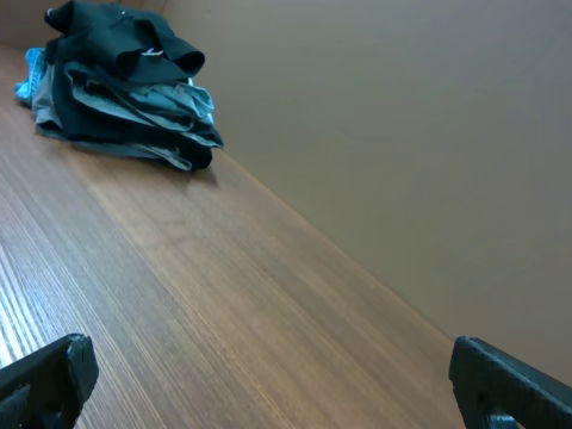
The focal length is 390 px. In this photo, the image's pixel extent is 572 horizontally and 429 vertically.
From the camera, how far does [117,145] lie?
1.918 feet

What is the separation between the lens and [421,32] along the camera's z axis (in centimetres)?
59.4

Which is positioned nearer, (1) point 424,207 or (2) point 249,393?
(2) point 249,393

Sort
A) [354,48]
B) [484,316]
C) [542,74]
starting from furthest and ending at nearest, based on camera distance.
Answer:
[354,48], [484,316], [542,74]

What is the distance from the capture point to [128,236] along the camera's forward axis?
1.419ft

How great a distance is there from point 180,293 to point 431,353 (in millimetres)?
356

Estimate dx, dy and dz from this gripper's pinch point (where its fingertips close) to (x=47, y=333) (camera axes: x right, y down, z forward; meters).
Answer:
(-0.177, 0.055, 0.189)

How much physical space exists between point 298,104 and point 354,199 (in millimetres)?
214

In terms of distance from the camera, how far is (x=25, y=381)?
2.69 inches

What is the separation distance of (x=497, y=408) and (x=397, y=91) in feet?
1.990

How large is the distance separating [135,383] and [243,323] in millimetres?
137

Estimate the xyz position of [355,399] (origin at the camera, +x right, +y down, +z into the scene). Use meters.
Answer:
(0.069, 0.184, 0.385)

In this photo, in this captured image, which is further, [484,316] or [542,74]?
[484,316]

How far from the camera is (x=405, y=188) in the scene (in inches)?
24.58

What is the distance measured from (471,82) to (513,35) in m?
0.075

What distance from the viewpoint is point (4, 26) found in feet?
2.431

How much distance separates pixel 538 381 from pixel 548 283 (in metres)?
0.548

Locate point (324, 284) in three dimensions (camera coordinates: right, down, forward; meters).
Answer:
(0.055, 0.100, 0.556)

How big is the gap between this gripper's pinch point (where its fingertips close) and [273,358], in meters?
0.305

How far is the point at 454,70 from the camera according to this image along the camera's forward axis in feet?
1.873

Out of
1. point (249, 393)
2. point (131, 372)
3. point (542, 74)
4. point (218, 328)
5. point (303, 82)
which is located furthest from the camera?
point (303, 82)

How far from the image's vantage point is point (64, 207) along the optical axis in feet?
1.375

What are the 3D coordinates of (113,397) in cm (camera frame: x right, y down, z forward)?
(-12.1, 12.9, 26.8)

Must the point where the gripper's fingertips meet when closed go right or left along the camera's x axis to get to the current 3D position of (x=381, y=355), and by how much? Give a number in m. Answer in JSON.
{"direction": "right", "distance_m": 0.119}

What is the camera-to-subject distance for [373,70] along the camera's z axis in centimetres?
64.2

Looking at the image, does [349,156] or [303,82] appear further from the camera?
[303,82]

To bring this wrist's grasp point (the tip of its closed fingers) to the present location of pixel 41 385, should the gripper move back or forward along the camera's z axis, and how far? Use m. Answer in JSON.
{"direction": "back", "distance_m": 0.022}
